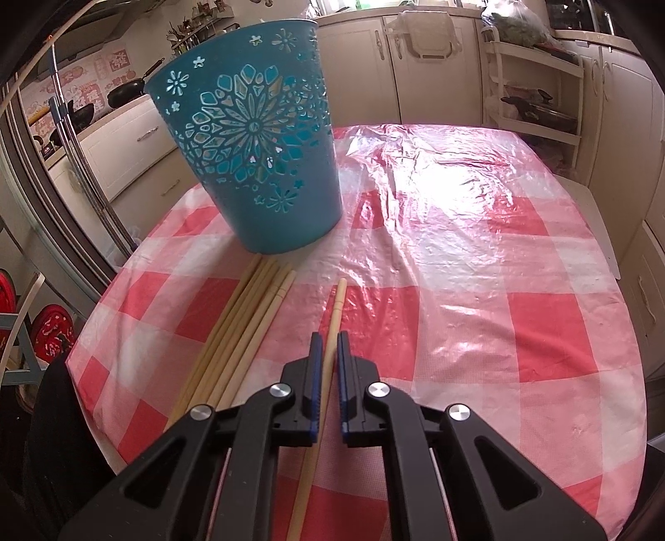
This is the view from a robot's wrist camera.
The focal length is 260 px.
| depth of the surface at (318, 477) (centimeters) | 8.5 |
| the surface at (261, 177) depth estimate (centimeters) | 14.3 |
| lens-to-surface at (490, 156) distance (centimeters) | 23.7 |
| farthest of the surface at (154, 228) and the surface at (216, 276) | surface at (154, 228) |
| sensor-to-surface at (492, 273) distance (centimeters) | 13.7 |
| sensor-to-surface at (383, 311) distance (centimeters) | 13.9 |
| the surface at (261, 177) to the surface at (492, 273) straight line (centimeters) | 15.4 |
